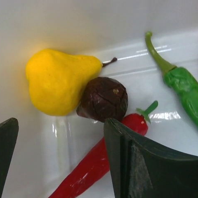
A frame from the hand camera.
Quick one: depth of the spot at pixel (85, 13)?
1) 26 cm 2) 6 cm 3) 10 cm 4) 16 cm
4
The spot at pixel (48, 31) and the spot at pixel (121, 63): which of them is farther from the lens?
1) the spot at pixel (121, 63) 2) the spot at pixel (48, 31)
1
Estimate how far the spot at pixel (191, 142) lies from the spot at pixel (85, 13) in the physical scene.
1) 3 cm 2) 6 cm 3) 17 cm 4) 10 cm
3
